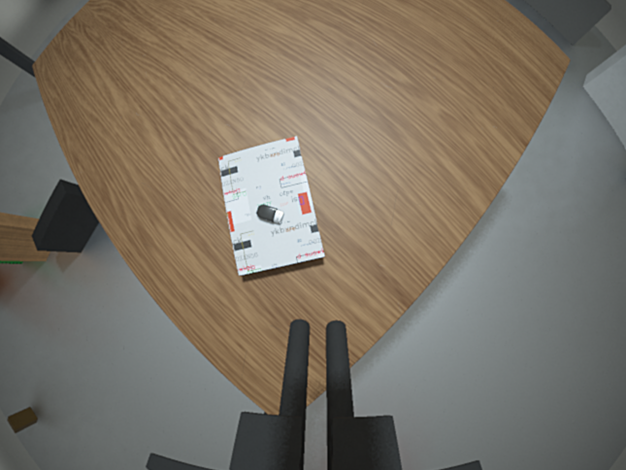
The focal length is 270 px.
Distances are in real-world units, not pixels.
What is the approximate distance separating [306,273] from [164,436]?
1.77m

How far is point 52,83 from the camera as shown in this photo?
1.591ft

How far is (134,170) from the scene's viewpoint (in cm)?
43.1

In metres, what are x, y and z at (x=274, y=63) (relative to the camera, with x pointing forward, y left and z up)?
(0.435, 0.072, 0.315)

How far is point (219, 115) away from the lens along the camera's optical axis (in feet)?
1.41

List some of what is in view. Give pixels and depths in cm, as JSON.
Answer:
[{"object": "book", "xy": [275, 188], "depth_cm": 38.9}, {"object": "plug", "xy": [269, 214], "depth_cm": 37.7}]

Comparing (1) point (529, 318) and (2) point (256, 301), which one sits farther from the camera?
(1) point (529, 318)

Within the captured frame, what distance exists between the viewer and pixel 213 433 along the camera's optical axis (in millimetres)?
1240

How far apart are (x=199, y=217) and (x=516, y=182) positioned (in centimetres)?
164.3

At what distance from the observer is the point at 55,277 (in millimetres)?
1378

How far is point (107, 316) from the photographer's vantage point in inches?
52.40

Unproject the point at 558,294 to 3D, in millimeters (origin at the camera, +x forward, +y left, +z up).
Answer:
(1202, -1533, -364)

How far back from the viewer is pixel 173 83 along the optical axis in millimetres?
444

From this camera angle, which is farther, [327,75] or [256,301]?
[327,75]

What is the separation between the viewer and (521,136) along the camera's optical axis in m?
0.40

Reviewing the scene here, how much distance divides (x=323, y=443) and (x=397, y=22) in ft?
5.80

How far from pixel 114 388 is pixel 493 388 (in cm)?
239.1
